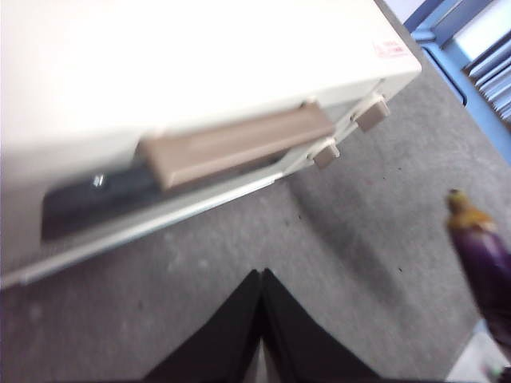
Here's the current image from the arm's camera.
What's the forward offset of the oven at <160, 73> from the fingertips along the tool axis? about 8.6 centimeters
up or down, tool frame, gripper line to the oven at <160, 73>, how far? up by 6.3 centimeters
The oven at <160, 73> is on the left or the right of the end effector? left
